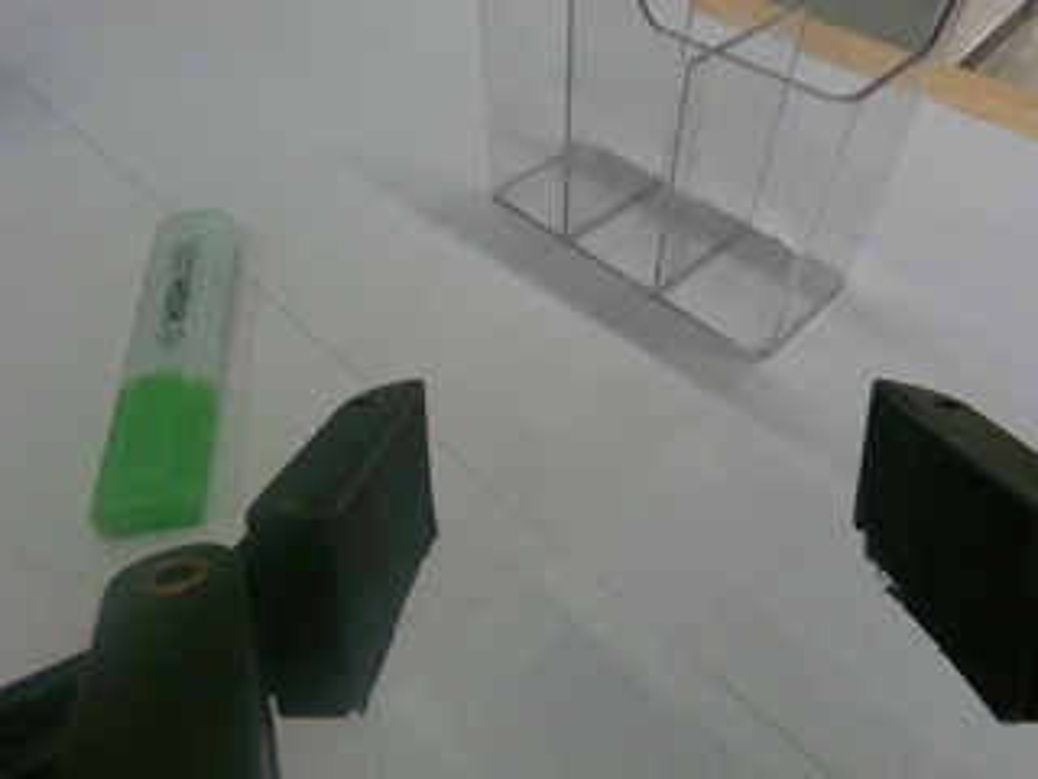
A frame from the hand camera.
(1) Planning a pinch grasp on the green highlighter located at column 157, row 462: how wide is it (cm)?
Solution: 2.5 centimeters
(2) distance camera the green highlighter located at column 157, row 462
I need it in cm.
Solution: 17.1 centimeters
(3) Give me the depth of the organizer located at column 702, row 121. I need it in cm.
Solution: 18.2 centimeters
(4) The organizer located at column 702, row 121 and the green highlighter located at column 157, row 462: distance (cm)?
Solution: 16.1 centimeters
